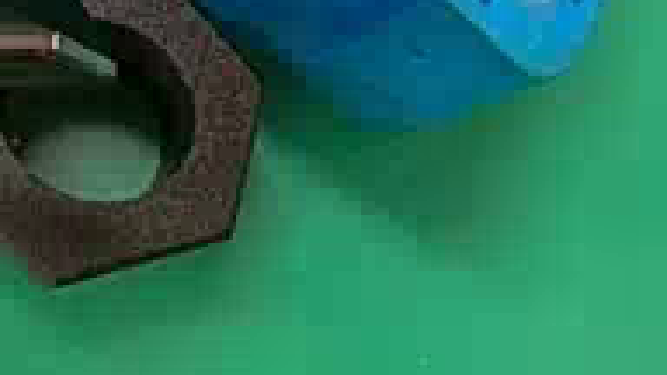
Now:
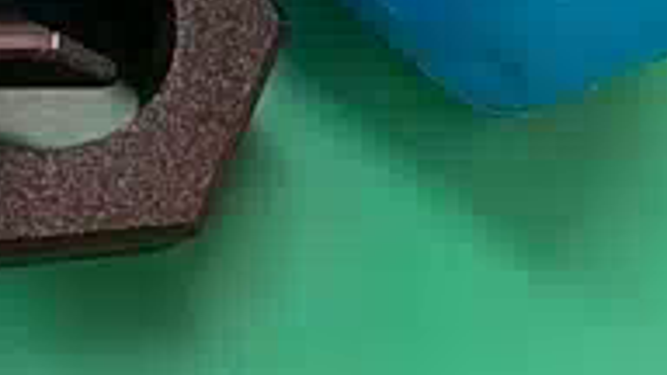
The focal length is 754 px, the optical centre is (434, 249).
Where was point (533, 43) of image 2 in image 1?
[406, 86]
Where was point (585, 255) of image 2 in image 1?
[472, 237]
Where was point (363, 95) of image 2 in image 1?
[289, 121]
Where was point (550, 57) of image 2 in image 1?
[420, 96]
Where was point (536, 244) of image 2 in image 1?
[432, 230]
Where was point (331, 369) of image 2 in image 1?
[270, 329]
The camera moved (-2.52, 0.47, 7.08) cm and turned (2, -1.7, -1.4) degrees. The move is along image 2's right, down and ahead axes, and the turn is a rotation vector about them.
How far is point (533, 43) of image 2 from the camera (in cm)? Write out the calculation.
Match in image 1: (406, 86)
Lens distortion: small
Without the rotation = (406, 86) rotated by (-2, 1.7, 1.4) degrees = (432, 113)
Disparity in x = 432 − 533 = -101 px
Pixels from centre = 432 − 434 = -2 px
Depth = (focal length × move right − pixels from centre × move ahead) ÷ disparity = (754 × (-2.52) − (-2) × 7.08) ÷ (-101) = (-1900.08 − (-14.16)) ÷ (-101) = -1885.92 ÷ (-101) = 18.7 cm
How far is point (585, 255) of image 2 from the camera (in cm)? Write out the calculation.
Match in image 1: (472, 237)
Lens distortion: small
Without the rotation = (472, 237) rotated by (-2, 1.7, 1.4) degrees = (494, 265)
Disparity in x = 494 − 585 = -91 px
Pixels from centre = 494 − 434 = 60 px
Depth = (focal length × move right − pixels from centre × move ahead) ÷ disparity = (754 × (-2.52) − 60 × 7.08) ÷ (-91) = (-1900.08 − 424.8) ÷ (-91) = -2324.88 ÷ (-91) = 25.5 cm
